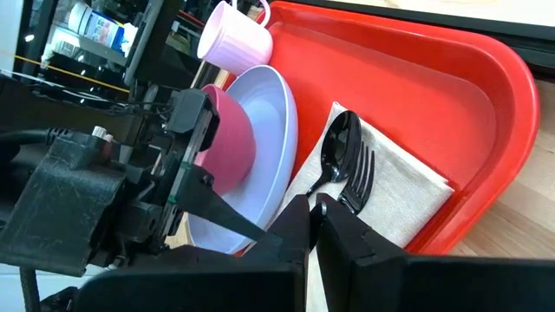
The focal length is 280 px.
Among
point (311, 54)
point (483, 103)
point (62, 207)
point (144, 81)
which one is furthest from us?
point (144, 81)

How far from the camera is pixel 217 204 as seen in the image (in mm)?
188

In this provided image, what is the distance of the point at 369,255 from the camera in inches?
2.35

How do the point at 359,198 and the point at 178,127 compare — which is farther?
the point at 359,198

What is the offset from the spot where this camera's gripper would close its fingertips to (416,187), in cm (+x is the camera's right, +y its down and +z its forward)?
(7.8, 0.1, 7.4)

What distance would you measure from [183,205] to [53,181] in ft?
0.225

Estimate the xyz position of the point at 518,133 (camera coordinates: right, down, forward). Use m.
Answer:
(0.117, -0.012, 0.138)

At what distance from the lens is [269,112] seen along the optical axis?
14.78 inches

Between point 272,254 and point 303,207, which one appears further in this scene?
point 303,207

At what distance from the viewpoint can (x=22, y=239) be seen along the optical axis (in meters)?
0.119

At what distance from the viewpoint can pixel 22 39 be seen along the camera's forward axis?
2516 mm

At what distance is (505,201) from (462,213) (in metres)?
0.029

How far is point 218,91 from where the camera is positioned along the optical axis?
1.035 ft

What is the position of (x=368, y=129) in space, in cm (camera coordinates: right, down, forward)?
(6.7, -2.1, 21.8)

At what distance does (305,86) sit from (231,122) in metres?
0.100

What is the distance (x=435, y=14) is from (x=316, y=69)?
0.142 metres

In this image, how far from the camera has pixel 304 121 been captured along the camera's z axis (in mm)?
316

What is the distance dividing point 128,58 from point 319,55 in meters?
0.778

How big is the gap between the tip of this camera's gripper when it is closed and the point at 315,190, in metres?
0.153

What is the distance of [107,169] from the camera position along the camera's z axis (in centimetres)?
14.0

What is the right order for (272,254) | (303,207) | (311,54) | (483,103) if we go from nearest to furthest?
(272,254)
(303,207)
(483,103)
(311,54)

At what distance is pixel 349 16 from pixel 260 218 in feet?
0.714

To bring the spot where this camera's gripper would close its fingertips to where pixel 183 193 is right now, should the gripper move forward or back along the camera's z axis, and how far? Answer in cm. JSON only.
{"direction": "forward", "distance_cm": 6.7}

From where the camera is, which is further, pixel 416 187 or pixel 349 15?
pixel 349 15

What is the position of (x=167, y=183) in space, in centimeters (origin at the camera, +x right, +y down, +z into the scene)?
(-7.5, 1.7, 18.4)

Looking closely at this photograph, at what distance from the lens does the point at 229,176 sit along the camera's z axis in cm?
31.6

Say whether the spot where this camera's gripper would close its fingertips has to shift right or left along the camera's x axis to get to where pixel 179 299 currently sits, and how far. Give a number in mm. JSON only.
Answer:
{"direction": "left", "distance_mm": 23}
